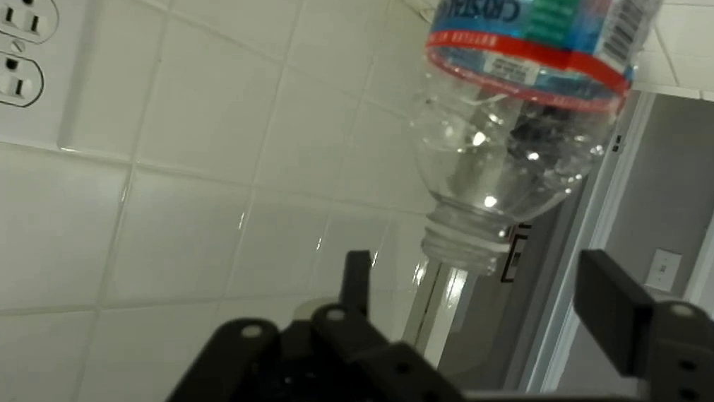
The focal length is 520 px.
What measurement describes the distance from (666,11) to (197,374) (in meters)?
0.418

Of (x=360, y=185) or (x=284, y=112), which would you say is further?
(x=360, y=185)

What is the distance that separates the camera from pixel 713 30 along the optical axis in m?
0.383

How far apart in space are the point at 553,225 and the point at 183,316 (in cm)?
122.2

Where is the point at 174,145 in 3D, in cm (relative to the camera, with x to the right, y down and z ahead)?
(-14.0, -4.2, 40.9)

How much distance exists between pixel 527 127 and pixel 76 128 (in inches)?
12.48

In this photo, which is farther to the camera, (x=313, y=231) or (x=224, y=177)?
(x=313, y=231)

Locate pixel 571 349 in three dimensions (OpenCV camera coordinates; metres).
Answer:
(0.591, 0.409, 1.392)

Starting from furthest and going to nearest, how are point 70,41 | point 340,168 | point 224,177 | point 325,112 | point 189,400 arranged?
point 340,168 > point 325,112 > point 224,177 > point 70,41 > point 189,400

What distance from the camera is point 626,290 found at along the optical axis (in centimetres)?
12.9

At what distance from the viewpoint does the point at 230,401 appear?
9.2cm

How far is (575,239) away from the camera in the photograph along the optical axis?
1.362m

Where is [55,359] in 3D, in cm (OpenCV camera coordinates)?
(-22.0, 11.6, 38.8)

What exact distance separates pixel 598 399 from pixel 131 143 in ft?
1.200

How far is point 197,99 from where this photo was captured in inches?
16.18

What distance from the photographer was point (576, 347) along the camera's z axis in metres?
1.389

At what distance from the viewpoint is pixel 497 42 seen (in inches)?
5.22

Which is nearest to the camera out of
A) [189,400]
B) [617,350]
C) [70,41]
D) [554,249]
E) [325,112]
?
[189,400]

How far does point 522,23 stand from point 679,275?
1432 millimetres

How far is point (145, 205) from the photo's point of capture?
0.406 meters

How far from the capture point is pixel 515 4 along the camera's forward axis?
0.428ft

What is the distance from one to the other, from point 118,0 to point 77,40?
0.038 m

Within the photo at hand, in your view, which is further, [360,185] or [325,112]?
[360,185]
